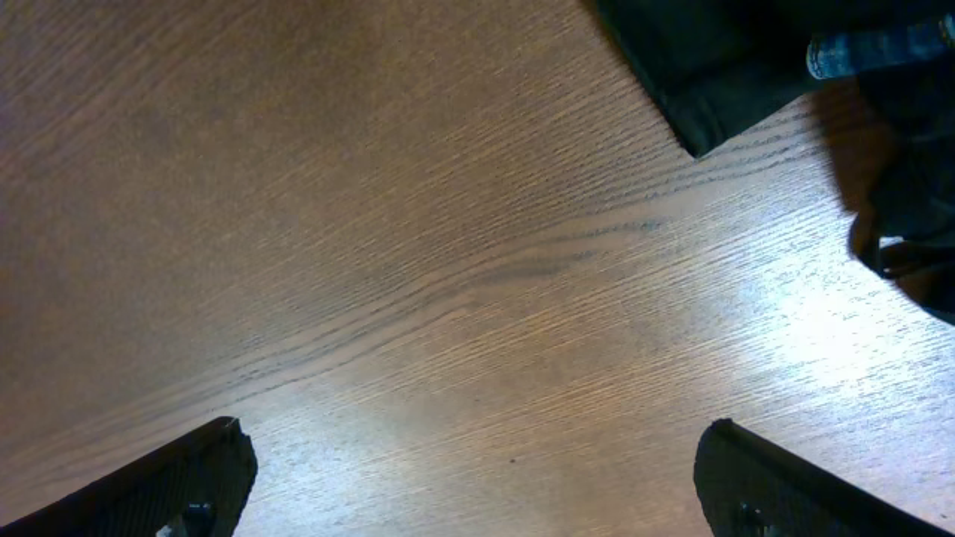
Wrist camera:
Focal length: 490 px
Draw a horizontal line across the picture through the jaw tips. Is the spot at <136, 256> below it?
No.
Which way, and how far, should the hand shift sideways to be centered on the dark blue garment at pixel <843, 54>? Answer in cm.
Just about 11.5 cm right.
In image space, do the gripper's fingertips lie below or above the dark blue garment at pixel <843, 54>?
In the picture, the gripper's fingertips are below the dark blue garment at pixel <843, 54>.
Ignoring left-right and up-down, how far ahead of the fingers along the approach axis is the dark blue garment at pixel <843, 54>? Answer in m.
0.093 m from the fingertips.
